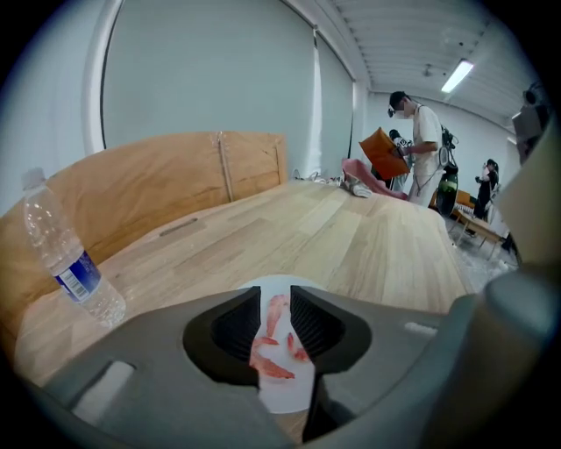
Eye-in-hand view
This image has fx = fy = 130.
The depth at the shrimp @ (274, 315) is 13.9 cm.
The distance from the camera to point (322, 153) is 160.8 cm.
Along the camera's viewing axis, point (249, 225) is 33.6 cm out.
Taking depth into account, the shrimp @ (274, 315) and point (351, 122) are 358.7 cm apart.
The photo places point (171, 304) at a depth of 14.4 cm.
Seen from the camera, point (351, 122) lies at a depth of 231.4 cm.
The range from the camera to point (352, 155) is 264.9 cm.
